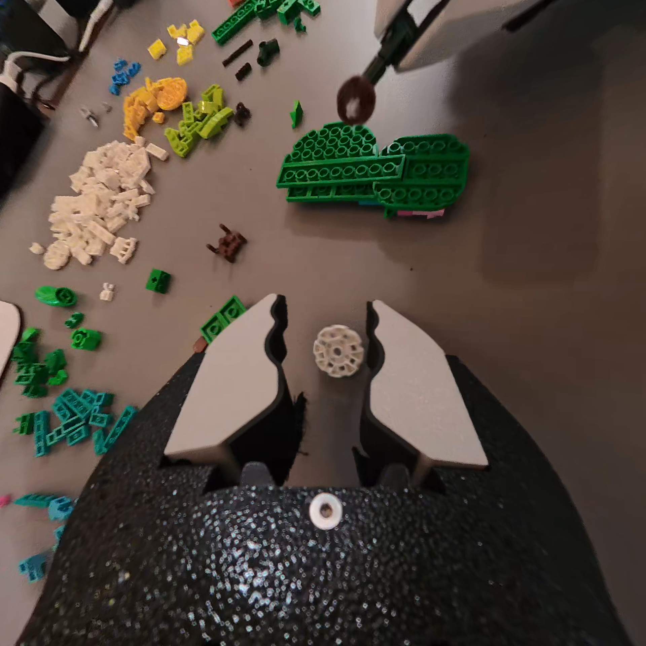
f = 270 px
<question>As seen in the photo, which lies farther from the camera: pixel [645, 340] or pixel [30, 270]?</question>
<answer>Pixel [30, 270], I'd say.</answer>
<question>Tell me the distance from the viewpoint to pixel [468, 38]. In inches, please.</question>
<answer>Its depth is about 4.3in.</answer>
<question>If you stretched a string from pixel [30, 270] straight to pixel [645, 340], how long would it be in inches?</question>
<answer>About 17.5in apart.</answer>
